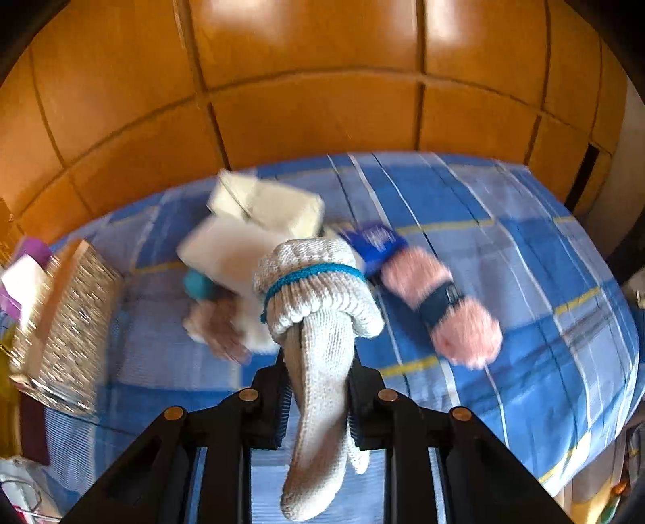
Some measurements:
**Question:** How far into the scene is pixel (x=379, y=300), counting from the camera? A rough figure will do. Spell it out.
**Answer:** Twenty-three centimetres.

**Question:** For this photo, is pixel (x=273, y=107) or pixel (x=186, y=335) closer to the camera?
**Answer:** Pixel (x=186, y=335).

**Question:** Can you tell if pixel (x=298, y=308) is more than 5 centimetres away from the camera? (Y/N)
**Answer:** Y.

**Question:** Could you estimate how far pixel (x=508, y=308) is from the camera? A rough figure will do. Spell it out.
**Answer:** Twenty centimetres.

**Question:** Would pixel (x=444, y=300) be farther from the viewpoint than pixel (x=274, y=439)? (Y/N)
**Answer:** Y.

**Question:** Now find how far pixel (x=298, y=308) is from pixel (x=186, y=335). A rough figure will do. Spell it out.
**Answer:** Seventeen centimetres.

